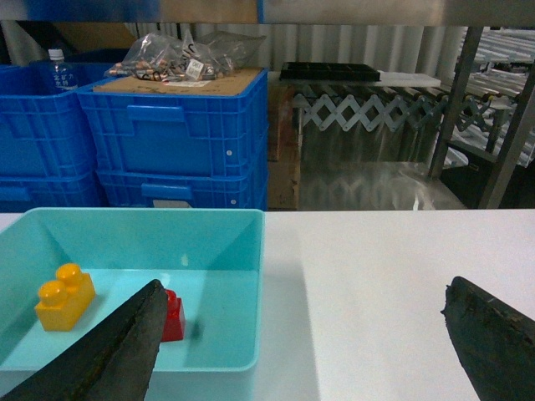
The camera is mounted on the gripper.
**Relative to the red block at (175, 323), is the camera's pointing error a leftward one?**
No

**Which way should I slide the crop box to centre the red block at (175, 323), left or right?**
Left

